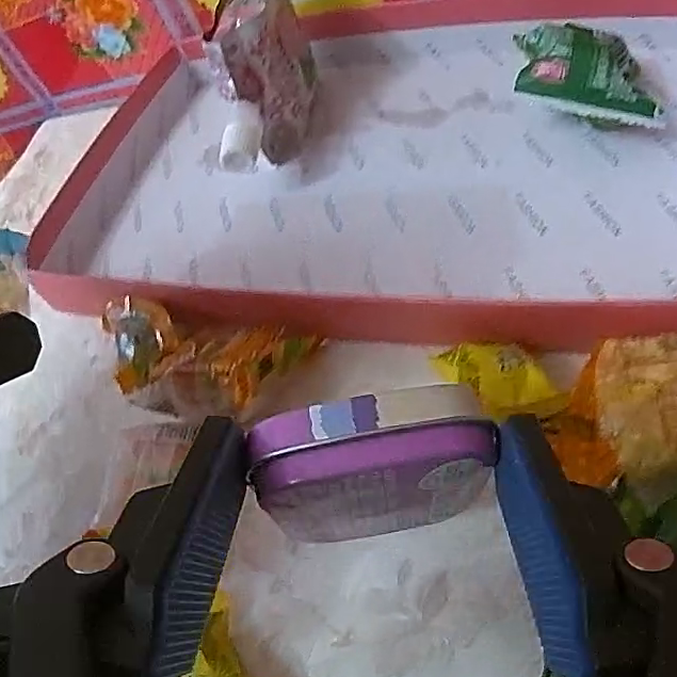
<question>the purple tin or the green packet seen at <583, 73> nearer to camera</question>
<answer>the purple tin</answer>
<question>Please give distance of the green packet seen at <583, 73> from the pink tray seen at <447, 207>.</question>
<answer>7.3cm</answer>
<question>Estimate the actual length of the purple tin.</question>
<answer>4.5cm</answer>
